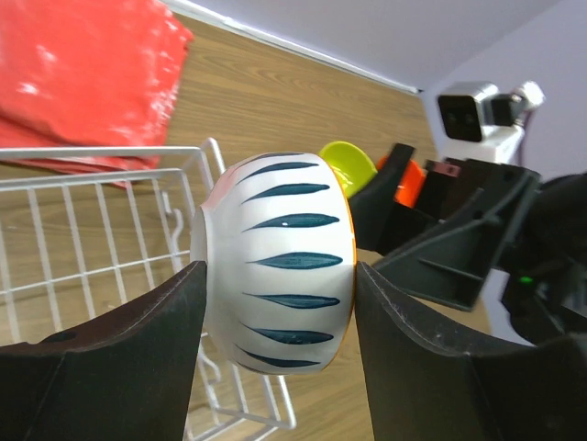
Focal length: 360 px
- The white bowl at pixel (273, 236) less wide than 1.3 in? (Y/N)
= N
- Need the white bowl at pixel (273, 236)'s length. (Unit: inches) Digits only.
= 3.7
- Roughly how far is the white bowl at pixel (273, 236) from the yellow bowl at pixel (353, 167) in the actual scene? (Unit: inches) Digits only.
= 17.4
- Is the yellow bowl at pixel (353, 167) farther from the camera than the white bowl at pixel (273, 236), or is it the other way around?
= yellow bowl
